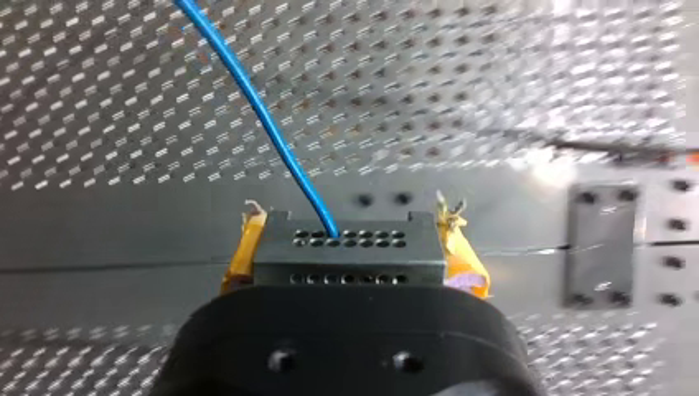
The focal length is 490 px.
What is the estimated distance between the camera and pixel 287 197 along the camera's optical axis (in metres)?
0.416

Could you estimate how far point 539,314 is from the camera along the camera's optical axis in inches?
16.57

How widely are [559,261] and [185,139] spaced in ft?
1.069

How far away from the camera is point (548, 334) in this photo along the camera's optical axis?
423 mm

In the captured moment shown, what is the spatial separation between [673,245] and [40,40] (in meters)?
0.537

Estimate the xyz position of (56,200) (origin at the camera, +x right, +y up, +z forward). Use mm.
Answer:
(-252, 10, 427)

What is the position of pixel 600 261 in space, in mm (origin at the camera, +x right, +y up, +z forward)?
(204, -41, 408)

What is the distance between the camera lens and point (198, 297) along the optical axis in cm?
43.5

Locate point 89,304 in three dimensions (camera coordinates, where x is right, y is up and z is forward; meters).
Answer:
(-0.231, -0.082, 0.441)

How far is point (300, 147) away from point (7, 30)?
0.254 metres

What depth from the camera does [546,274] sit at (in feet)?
1.361

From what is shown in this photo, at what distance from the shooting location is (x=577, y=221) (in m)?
0.404

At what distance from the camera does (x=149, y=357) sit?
44.6cm

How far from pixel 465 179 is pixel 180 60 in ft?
0.818

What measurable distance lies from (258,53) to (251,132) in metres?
0.063

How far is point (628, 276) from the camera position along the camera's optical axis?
0.410m

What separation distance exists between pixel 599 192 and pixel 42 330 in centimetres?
49.4

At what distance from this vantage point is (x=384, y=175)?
1.336ft
